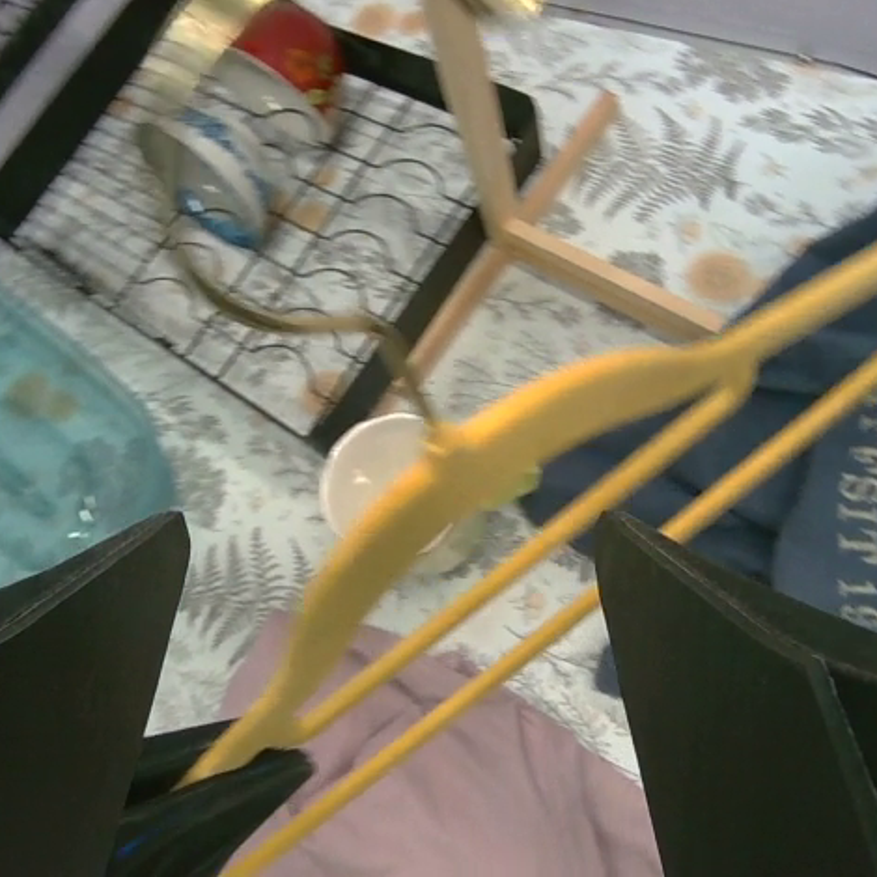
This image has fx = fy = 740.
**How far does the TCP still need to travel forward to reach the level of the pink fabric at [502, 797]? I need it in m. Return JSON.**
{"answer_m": 0.028}

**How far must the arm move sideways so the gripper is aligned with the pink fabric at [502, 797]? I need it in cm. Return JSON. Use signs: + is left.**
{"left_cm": -6.2}

